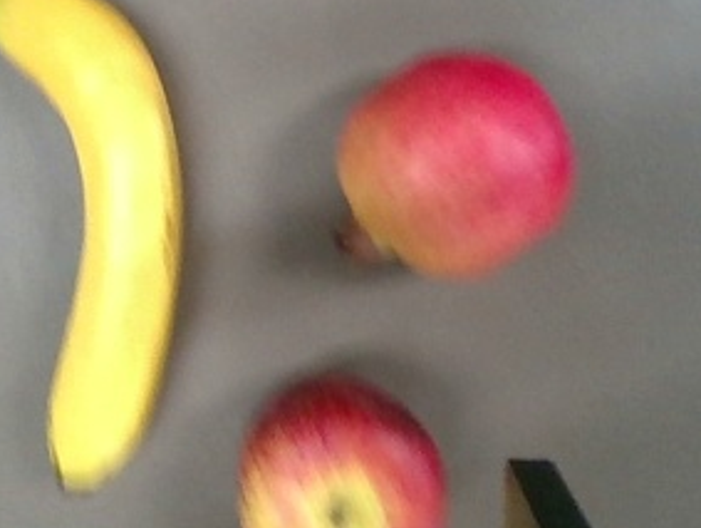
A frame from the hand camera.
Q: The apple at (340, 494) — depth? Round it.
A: ~32 cm
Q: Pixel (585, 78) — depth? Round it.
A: ~37 cm
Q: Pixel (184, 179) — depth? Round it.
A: ~36 cm
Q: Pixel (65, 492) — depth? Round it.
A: ~37 cm
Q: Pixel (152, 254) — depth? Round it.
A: ~33 cm
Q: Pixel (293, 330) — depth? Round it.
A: ~37 cm
